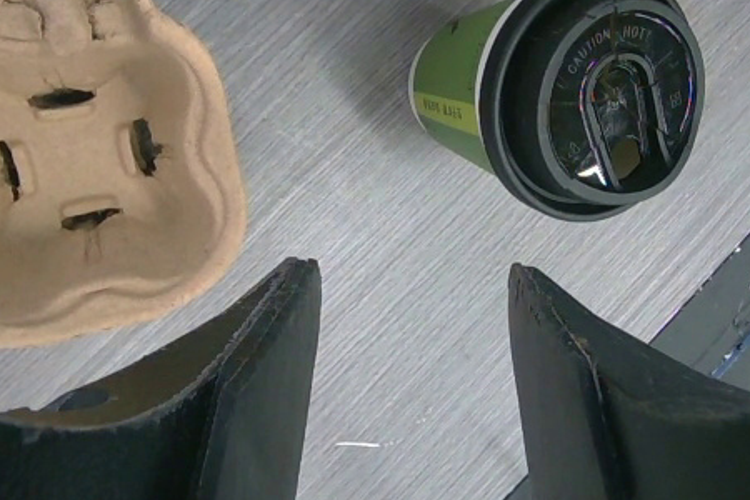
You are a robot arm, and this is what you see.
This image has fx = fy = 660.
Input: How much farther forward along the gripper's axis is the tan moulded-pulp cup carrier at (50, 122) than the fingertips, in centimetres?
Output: 9 centimetres.
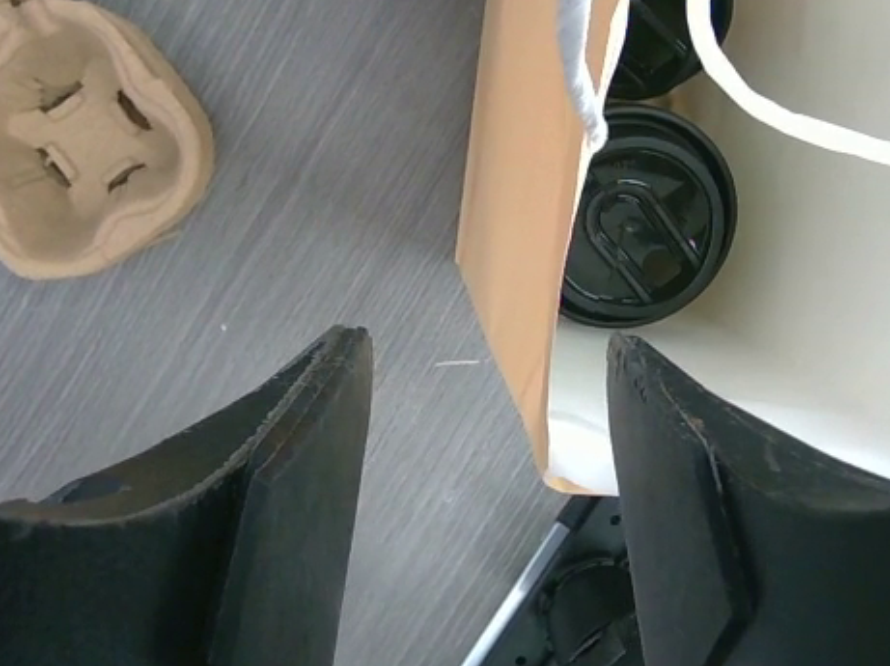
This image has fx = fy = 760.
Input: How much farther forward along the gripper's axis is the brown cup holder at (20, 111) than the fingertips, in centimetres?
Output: 19 centimetres.
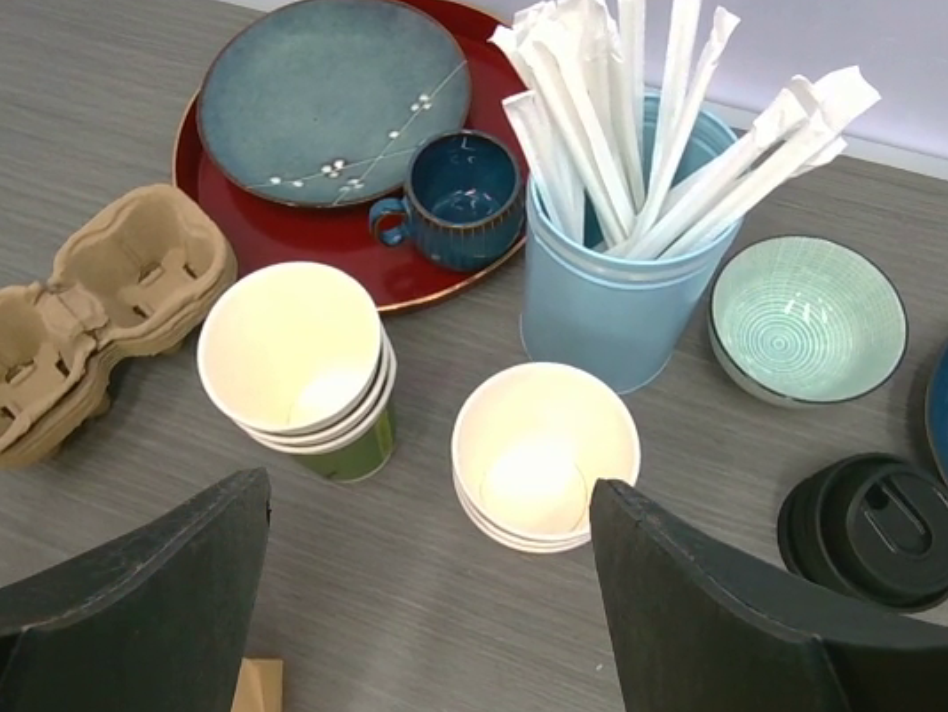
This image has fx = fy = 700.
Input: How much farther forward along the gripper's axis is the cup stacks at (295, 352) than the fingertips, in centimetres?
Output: 15 centimetres.
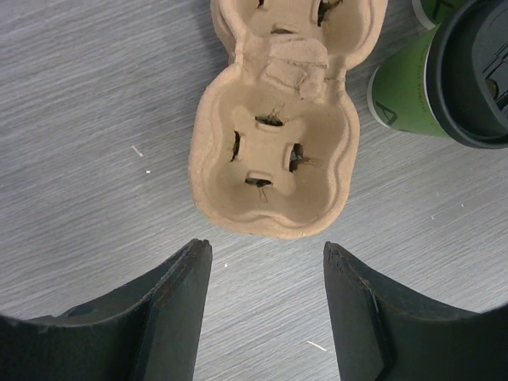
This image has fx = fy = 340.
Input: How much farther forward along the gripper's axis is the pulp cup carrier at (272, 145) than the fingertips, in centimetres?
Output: 11 centimetres.
